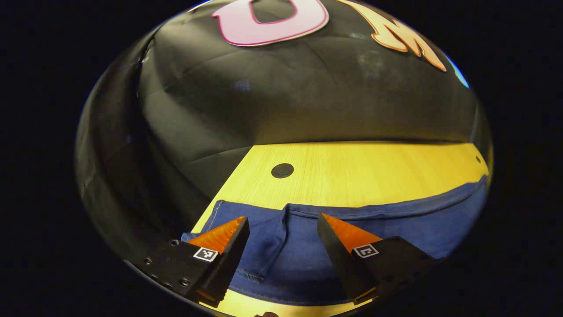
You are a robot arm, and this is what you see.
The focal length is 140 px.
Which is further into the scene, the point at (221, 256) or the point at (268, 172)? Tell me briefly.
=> The more distant is the point at (268, 172).
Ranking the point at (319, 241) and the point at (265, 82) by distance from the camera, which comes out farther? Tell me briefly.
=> The point at (265, 82), it's more distant.
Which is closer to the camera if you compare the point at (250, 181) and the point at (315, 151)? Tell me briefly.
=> The point at (250, 181) is closer.
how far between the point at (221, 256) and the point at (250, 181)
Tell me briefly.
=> Best guess: 0.250 m.
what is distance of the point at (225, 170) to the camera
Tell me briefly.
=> Roughly 0.508 m.
